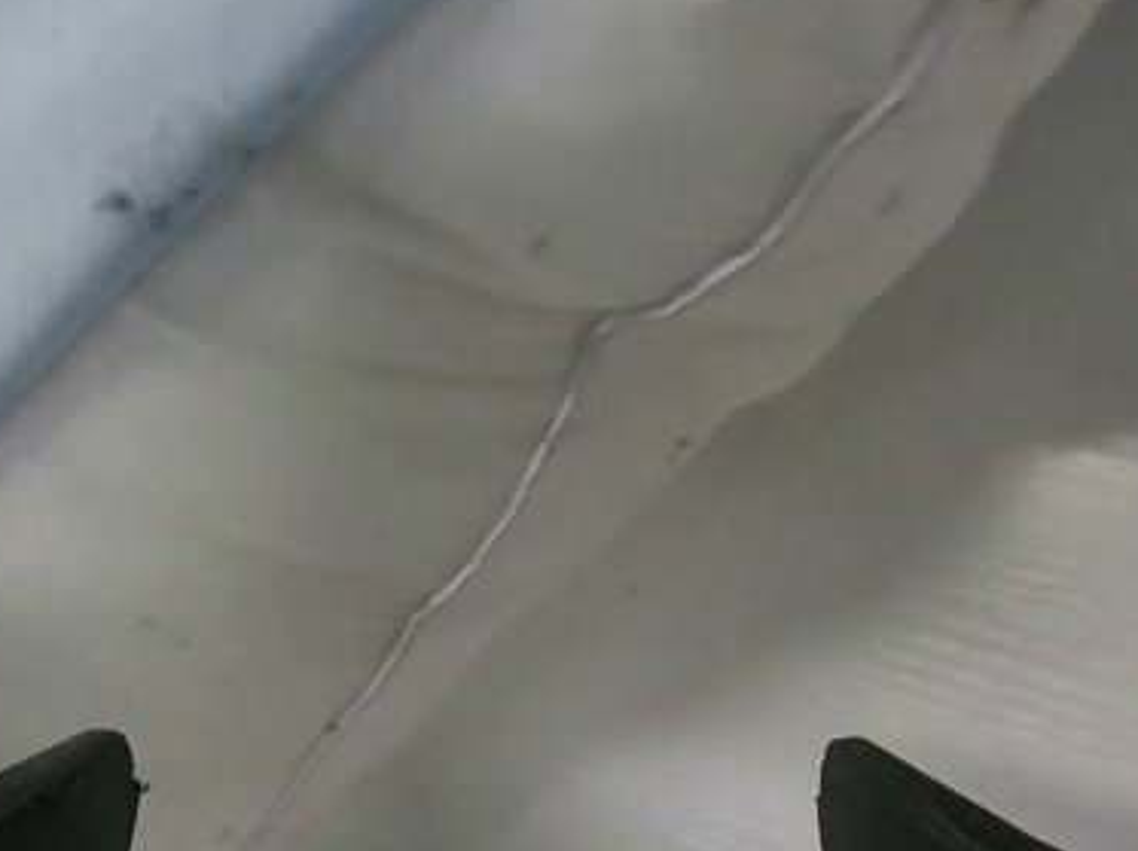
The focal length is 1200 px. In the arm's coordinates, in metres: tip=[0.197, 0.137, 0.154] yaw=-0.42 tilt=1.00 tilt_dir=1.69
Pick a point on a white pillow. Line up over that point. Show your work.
White pillow: pixel (431, 401)
Going straight down, the gripper lands at: (900, 664)
Error right in the picture ≈ -0.016 m
Error up in the picture ≈ 0.045 m
Picture right, in the arm's axes = (cos(yaw), sin(yaw)) = (cos(-0.42), sin(-0.42)) = (0.913, -0.408)
Picture up, in the arm's axes = (-sin(yaw), cos(yaw)) = (0.408, 0.913)
Move = error right × picture right + error up × picture up = -0.016 × (0.913, -0.408) + 0.045 × (0.408, 0.913) = (0.004, 0.048) m
Goal = tip + move = (0.197, 0.137) + (0.004, 0.048) = (0.201, 0.185) m
Length of the move = √(0.004² + 0.048²) = 0.048 m
Lined up before moving (within 0.02 m)? 0.048 ≥ 0.02, so no
